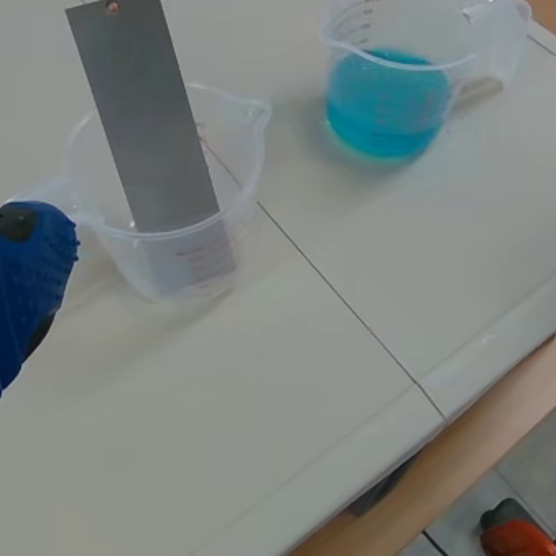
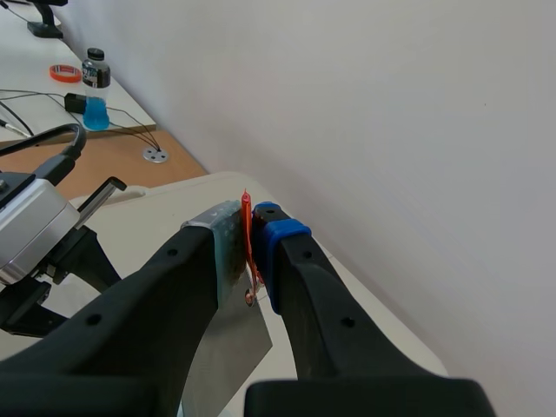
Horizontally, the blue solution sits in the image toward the left.
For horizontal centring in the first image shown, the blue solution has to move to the left.
